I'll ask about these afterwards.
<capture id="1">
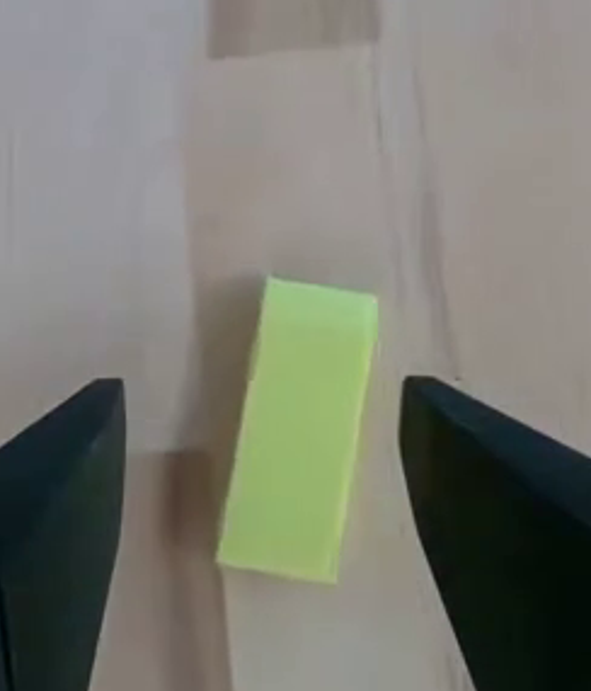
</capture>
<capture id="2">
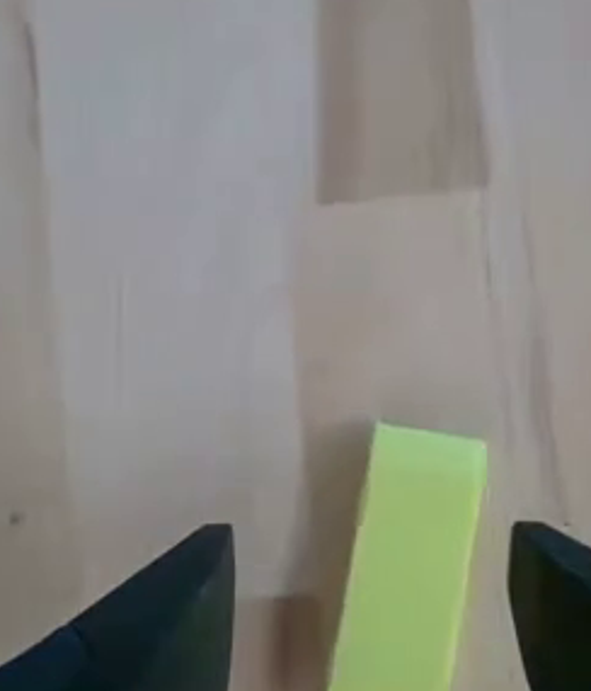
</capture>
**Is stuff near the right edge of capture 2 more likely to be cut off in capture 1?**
no

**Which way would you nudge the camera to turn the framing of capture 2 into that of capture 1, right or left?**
right

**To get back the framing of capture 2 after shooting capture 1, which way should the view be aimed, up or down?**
up

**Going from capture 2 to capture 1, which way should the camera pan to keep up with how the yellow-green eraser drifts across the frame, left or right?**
left

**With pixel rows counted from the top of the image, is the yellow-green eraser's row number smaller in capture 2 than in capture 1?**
no

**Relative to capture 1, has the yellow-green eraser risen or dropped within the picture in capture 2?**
dropped

